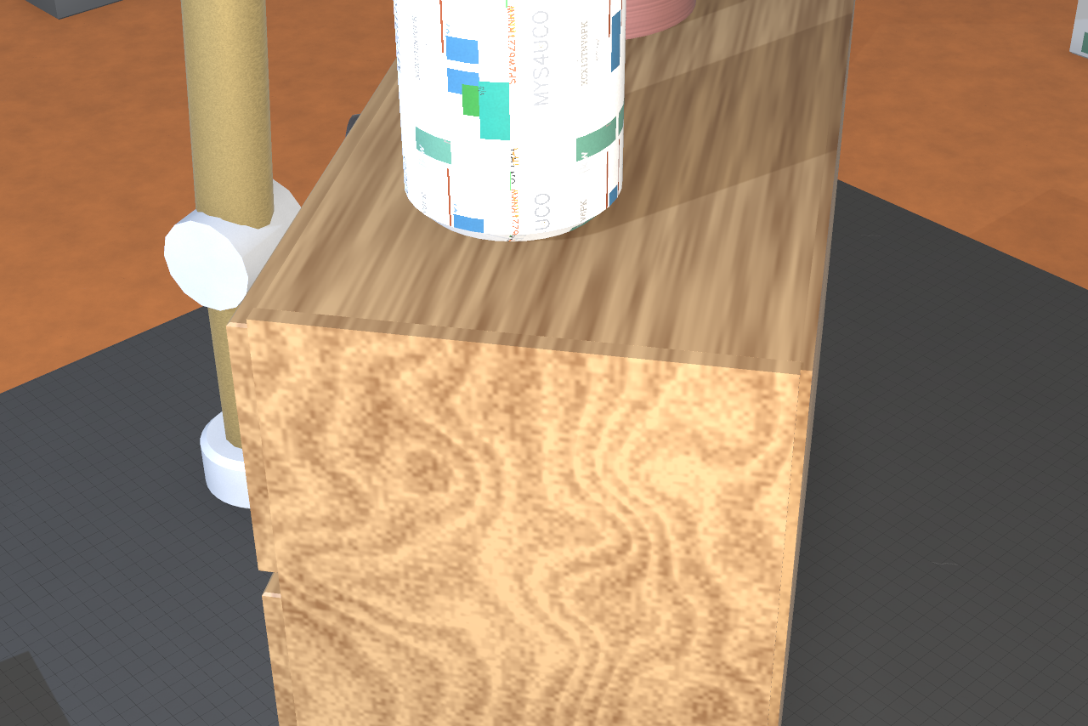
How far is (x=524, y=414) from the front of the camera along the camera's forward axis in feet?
1.734

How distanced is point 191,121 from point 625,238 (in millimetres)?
387

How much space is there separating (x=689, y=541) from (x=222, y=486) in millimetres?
511

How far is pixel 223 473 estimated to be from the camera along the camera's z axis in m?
0.991

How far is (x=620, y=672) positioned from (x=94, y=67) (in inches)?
106.26

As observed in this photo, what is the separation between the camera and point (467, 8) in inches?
20.38

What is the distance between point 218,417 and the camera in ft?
3.353

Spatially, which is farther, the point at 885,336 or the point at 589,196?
the point at 885,336

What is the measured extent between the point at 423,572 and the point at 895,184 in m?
2.220

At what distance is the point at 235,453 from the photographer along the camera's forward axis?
0.993 meters

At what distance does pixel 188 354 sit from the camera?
1.142m

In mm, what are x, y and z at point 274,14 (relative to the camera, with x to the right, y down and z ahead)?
(-514, -663, 3263)

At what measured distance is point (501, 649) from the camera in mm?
586

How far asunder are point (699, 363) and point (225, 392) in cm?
52.4

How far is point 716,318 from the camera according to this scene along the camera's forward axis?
20.78 inches

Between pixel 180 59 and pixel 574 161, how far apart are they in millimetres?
2676

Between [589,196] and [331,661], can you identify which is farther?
[331,661]

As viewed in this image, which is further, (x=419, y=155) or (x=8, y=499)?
(x=8, y=499)

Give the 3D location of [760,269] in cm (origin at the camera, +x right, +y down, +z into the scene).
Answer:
(7.0, -3.0, 55.2)

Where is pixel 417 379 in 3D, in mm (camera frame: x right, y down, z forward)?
(-39, 5, 529)

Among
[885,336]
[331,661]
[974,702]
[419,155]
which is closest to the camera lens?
[419,155]

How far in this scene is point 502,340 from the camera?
51.8 cm

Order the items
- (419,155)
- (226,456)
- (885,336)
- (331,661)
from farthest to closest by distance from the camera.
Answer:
(885,336) → (226,456) → (331,661) → (419,155)
